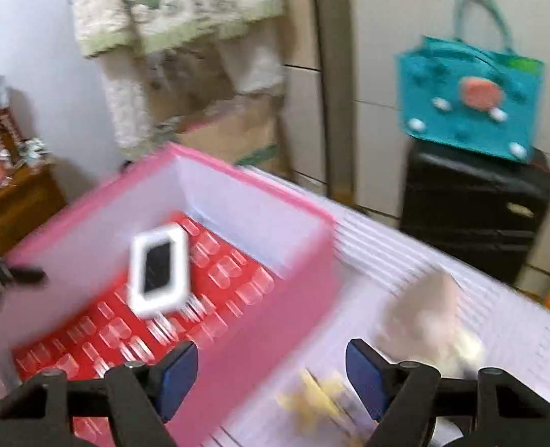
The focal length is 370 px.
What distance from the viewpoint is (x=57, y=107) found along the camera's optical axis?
1303 millimetres

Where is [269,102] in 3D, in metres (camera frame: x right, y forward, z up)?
(-0.018, 1.253, 0.418)

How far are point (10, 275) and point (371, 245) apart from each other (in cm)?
35.2

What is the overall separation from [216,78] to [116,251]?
46.88 inches

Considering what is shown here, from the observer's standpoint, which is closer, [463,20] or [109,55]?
[463,20]

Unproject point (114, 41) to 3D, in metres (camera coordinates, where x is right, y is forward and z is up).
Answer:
(-0.383, 0.779, 0.452)

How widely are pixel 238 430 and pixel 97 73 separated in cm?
155.5

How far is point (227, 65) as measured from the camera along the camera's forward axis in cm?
118.8

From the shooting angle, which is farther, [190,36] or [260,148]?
[260,148]

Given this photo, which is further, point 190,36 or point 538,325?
point 190,36

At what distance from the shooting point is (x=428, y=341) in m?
0.24

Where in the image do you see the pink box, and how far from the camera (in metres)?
(302, 288), 0.259 metres

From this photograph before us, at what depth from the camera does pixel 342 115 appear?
1.30 m

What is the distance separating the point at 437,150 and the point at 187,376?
2.623 ft

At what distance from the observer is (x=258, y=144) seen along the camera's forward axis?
1234mm

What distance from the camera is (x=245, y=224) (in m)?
0.36

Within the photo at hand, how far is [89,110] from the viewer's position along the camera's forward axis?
1.42m

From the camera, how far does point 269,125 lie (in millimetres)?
1244
